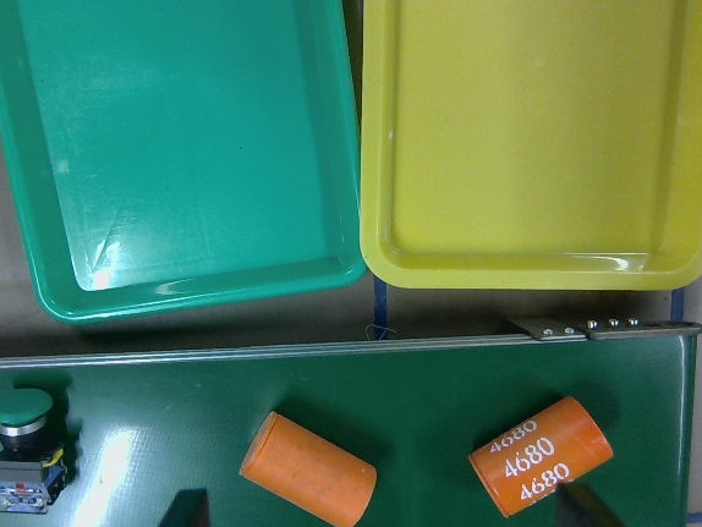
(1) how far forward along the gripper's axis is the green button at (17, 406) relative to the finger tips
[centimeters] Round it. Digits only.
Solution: 21
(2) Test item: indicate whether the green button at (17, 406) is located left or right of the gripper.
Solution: left
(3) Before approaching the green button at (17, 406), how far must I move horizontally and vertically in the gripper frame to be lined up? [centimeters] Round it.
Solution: left by 22, down by 4
